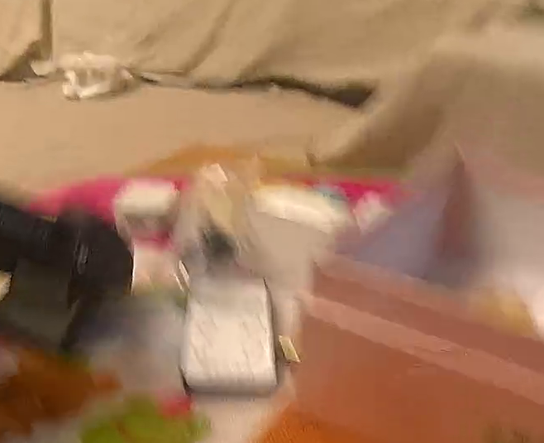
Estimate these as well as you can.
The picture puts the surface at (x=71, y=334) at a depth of ten inches.
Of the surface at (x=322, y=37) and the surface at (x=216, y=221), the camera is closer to the surface at (x=216, y=221).
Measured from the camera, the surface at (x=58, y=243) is ten inches away.
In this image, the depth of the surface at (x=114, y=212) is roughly fifteen inches.
